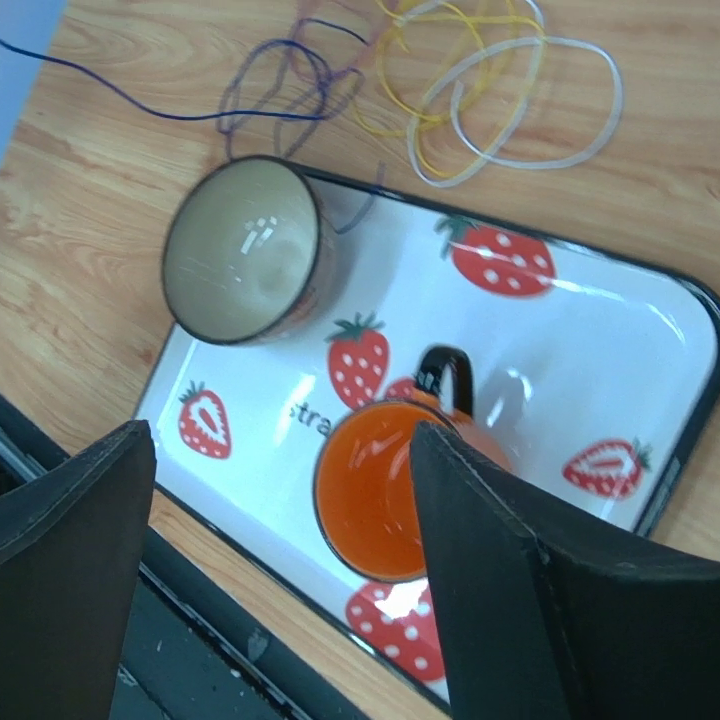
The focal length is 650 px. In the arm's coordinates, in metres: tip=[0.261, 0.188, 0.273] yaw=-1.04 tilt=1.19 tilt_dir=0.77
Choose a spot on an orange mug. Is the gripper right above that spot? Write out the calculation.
Orange mug: at (364, 493)
Where the gripper would land: (528, 480)
Offset right in the image ≈ -0.074 m
Offset up in the image ≈ -0.007 m
Image right, in the arm's axes = (cos(yaw), sin(yaw)) = (cos(-1.04), sin(-1.04)) = (0.506, -0.862)
Image up, in the arm's axes = (-sin(yaw), cos(yaw)) = (0.862, 0.506)
Move = offset right × image right + offset up × image up = -0.074 × (0.506, -0.862) + (-0.007) × (0.862, 0.506) = (-0.043, 0.060) m
New position = tip + move = (0.261, 0.188) + (-0.043, 0.060) = (0.218, 0.248) m
Length of the move = √((-0.043)² + 0.060²) = 0.074 m
Lined up (within 0.02 m)? 0.074 ≥ 0.02, so no
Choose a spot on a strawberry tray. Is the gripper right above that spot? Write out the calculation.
Strawberry tray: at (595, 336)
Where the gripper would land: (528, 480)
Offset right in the image ≈ 0.044 m
Offset up in the image ≈ 0.076 m
Image right, in the arm's axes = (cos(yaw), sin(yaw)) = (cos(-1.04), sin(-1.04)) = (0.506, -0.862)
Image up, in the arm's axes = (-sin(yaw), cos(yaw)) = (0.862, 0.506)
Move = offset right × image right + offset up × image up = 0.044 × (0.506, -0.862) + 0.076 × (0.862, 0.506) = (0.088, 0.001) m
New position = tip + move = (0.261, 0.188) + (0.088, 0.001) = (0.349, 0.189) m
Length of the move = √(0.088² + 0.001²) = 0.088 m
Lined up (within 0.02 m)? 0.088 ≥ 0.02, so no
